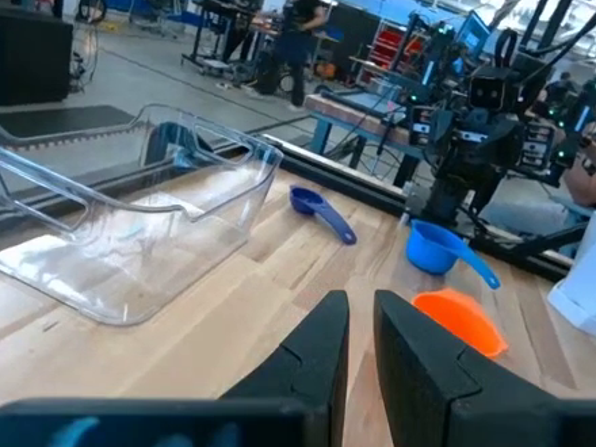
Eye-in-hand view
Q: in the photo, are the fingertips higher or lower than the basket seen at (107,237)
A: Lower.
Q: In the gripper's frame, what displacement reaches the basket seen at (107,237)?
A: Left: 15.9 cm / down: 4.7 cm / forward: 18.1 cm.
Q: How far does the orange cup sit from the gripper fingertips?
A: 33.5 cm.
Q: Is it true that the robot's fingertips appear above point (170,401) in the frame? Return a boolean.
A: True.
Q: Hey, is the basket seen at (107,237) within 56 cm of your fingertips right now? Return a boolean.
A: True
